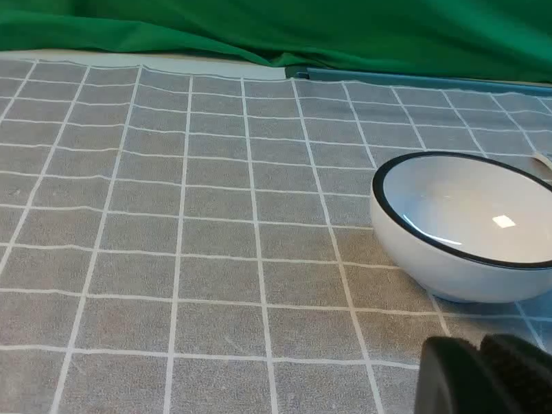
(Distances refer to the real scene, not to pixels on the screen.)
[request] Can you measure pixel (102,270) to pixel (274,345)?
[reply] 10.7 centimeters
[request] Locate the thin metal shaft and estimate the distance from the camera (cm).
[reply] Thin metal shaft not visible
[request] Pixel (228,222) or pixel (515,26): which one is nearer the camera?
[reply] Pixel (228,222)
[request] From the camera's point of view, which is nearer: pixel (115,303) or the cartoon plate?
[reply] No cartoon plate in this image
[request] Along the viewing direction, how far away is the black-rimmed bowl?
[reply] 37.9 centimeters
